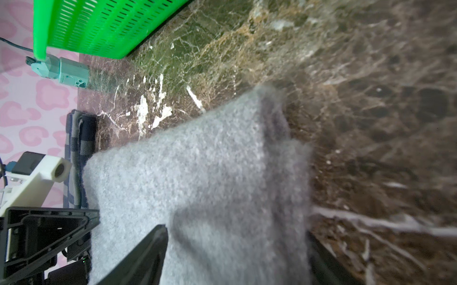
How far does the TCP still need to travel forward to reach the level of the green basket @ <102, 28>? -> 15.0 centimetres
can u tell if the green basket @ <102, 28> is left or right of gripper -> left
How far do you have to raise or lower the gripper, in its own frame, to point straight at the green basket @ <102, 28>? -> 11.6 centimetres up
